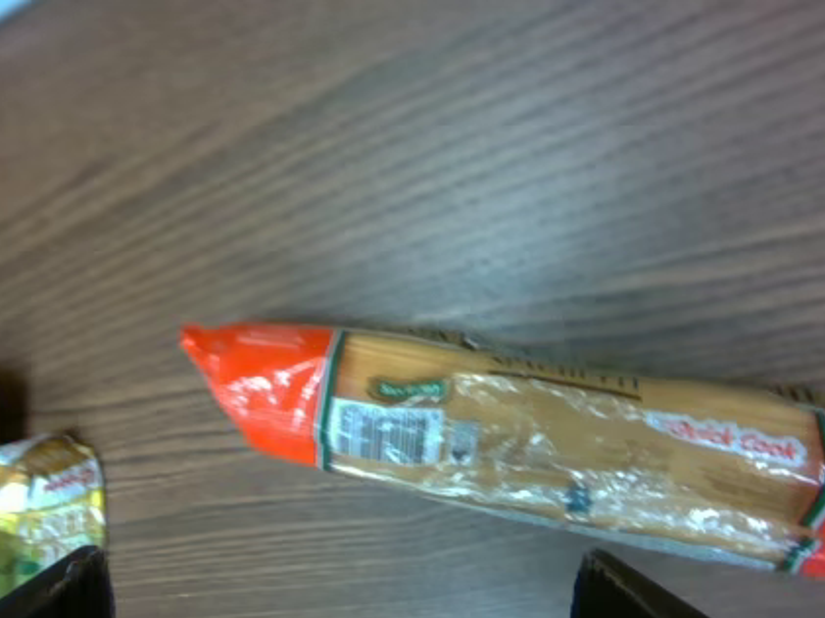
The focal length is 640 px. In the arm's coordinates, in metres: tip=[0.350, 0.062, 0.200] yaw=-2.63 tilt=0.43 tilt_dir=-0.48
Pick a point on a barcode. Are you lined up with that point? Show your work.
Barcode: pixel (390, 434)
Where the gripper would land: (439, 415)
Offset right in the image ≈ -0.018 m
Offset up in the image ≈ -0.008 m
Image right, in the arm's axes = (cos(yaw), sin(yaw)) = (cos(-2.63), sin(-2.63)) = (-0.872, -0.490)
Image up, in the arm's axes = (-sin(yaw), cos(yaw)) = (0.490, -0.872)
Move = offset right × image right + offset up × image up = -0.018 × (-0.872, -0.490) + (-0.008) × (0.490, -0.872) = (0.012, 0.016) m
Goal = tip + move = (0.350, 0.062) + (0.012, 0.016) = (0.362, 0.078) m
Length of the move = √(0.012² + 0.016²) = 0.02000 m
Lined up (within 0.02 m)? 0.02000 ≥ 0.02, so no
